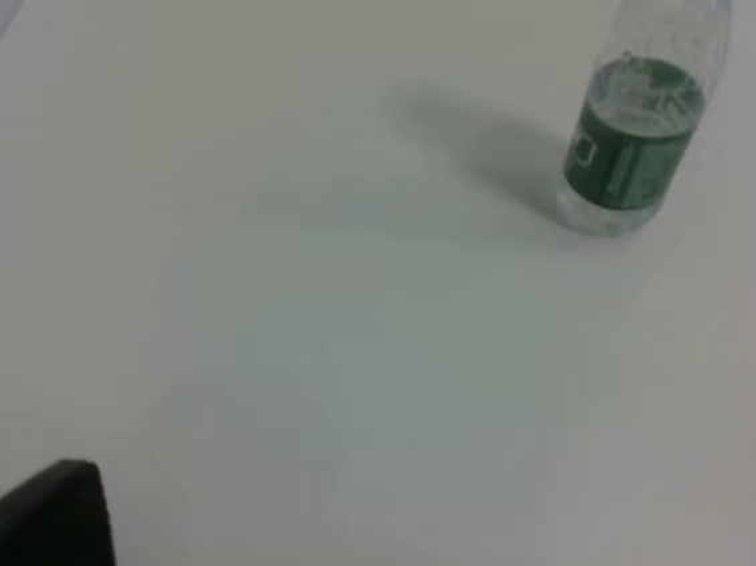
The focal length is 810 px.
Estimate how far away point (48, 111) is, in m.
0.470
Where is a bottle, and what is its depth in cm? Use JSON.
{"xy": [660, 66], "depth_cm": 34.5}
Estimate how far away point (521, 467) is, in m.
0.337
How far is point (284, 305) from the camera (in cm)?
38.7
